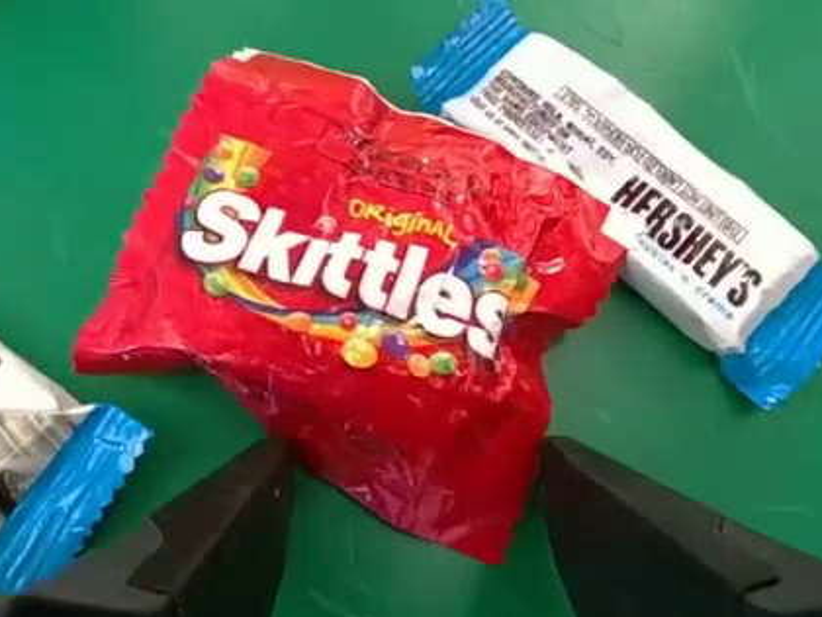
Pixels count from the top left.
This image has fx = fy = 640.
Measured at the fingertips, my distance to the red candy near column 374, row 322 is 30 mm.
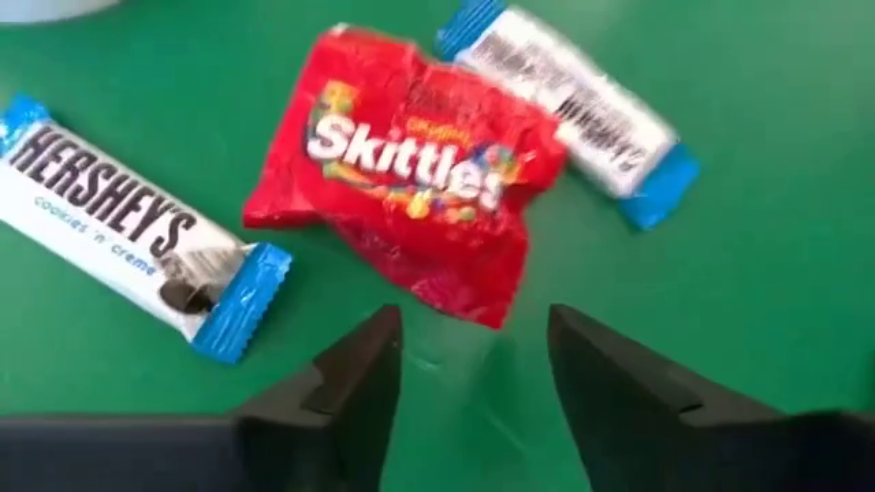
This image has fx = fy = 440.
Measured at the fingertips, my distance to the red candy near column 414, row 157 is 48 mm.
